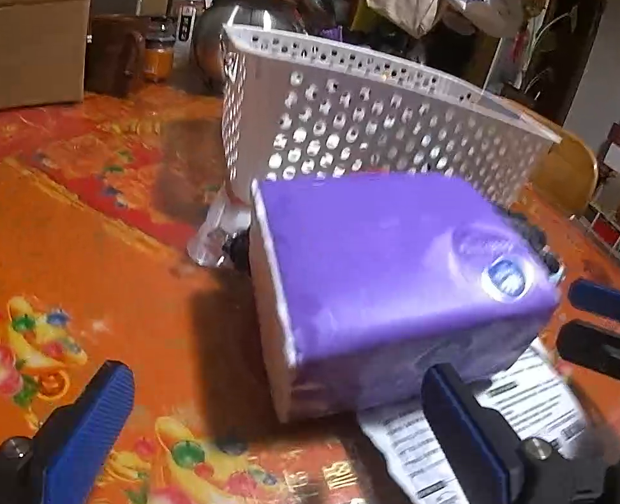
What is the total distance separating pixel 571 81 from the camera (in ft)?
8.334

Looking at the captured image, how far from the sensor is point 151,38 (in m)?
0.496

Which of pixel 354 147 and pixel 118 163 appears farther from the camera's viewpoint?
pixel 118 163

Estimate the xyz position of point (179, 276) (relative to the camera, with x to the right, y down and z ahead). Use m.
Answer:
(-0.078, 0.015, 0.227)

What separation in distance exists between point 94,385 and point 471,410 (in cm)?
9.9

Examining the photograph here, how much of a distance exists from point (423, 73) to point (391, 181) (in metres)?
0.334

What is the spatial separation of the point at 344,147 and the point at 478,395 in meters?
0.180

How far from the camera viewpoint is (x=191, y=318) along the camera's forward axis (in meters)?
0.204

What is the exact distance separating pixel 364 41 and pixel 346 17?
119 mm

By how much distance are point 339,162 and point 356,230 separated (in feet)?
0.414

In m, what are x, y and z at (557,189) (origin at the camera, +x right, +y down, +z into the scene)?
(0.594, -0.148, 0.791)

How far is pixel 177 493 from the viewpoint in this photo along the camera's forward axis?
12.7 cm

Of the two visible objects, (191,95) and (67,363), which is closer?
(67,363)

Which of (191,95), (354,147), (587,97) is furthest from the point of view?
(587,97)

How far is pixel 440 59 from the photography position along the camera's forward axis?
1.038m

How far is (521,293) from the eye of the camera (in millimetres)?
143

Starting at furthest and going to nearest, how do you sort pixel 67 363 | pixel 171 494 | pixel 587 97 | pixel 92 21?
pixel 587 97, pixel 92 21, pixel 67 363, pixel 171 494

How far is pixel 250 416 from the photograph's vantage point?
0.548ft

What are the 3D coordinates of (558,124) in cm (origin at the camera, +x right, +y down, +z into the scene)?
(218.2, -109.8, 278.2)

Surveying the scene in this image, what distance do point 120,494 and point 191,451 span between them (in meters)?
0.037

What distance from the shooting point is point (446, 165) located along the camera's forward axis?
292 millimetres

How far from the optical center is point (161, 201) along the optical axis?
0.285 meters
